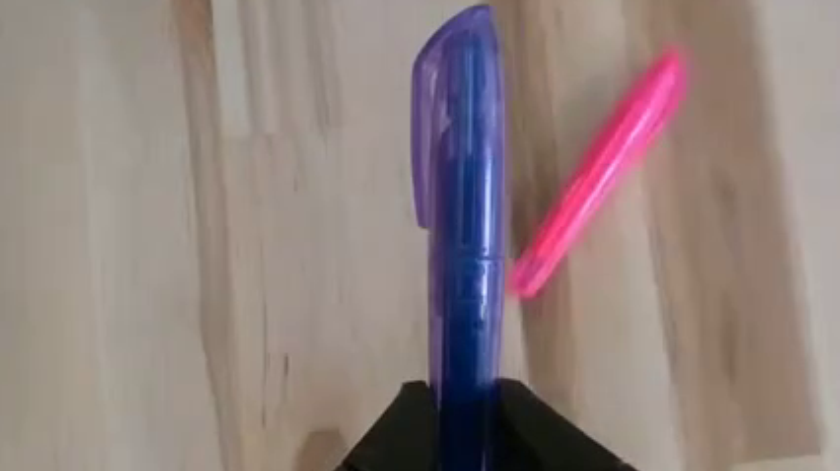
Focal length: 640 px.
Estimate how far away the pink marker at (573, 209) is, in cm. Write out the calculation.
Physical span ≈ 9.1 cm
Edges: (515, 293), (682, 56)
Span in the image = √((682 − 515)² + (293 − 56)²) = 290 px
Distance = focal length × physical span / span in the image = 640 × 9.1 / 290 = 20.1 cm
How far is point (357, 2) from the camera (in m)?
0.21
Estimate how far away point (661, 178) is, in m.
0.20
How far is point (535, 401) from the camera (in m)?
0.10
